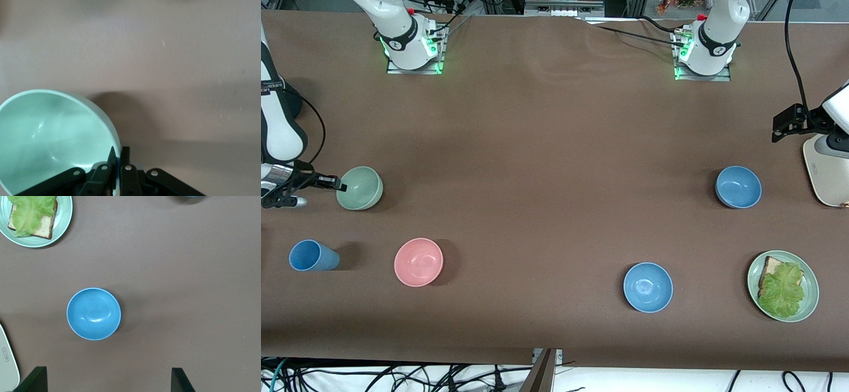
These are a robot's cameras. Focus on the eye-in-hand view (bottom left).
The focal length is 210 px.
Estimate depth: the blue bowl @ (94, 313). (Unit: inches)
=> 22.2 inches.
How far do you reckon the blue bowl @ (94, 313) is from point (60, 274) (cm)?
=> 13.8 centimetres.
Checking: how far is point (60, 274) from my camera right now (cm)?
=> 55.1 centimetres.
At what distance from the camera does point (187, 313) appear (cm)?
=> 58.5 centimetres.
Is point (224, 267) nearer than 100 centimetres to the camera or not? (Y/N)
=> Y.
